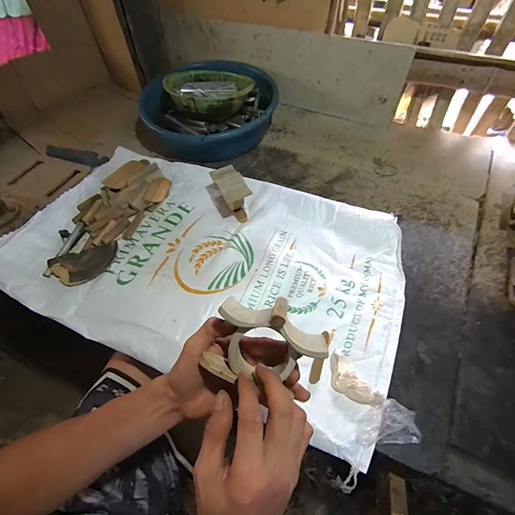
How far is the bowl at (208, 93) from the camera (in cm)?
80.7
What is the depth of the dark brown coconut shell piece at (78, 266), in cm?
59.1
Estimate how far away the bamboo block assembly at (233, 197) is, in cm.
65.0
